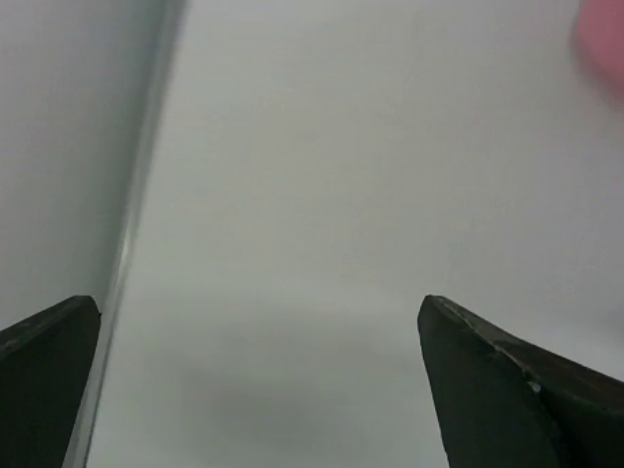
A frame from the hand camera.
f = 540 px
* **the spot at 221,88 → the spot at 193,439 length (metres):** 0.236
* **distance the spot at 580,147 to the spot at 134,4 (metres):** 0.399
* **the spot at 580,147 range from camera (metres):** 0.278
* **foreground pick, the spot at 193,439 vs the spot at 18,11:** spot at 193,439
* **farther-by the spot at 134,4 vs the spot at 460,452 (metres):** 0.365
